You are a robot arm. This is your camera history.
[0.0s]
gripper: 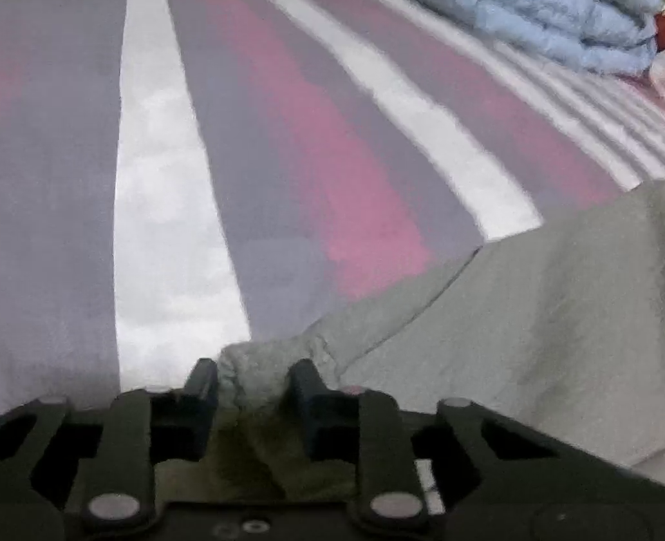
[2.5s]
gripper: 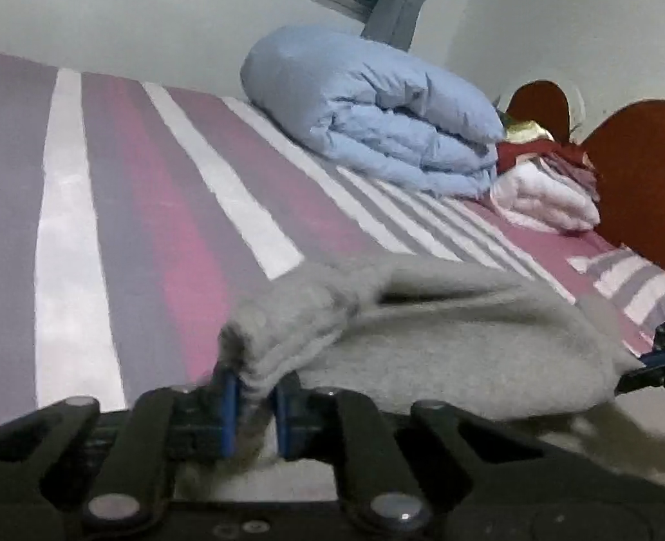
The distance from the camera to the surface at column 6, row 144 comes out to 45.1 centimetres.
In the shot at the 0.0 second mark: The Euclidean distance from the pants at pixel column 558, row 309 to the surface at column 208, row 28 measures 42.9 centimetres.
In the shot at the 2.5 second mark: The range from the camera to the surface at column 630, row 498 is 5.9 centimetres.
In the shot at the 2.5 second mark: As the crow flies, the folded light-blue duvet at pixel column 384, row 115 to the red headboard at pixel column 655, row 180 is 100.2 centimetres.
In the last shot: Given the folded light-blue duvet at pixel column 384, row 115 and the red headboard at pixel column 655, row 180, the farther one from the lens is the red headboard.
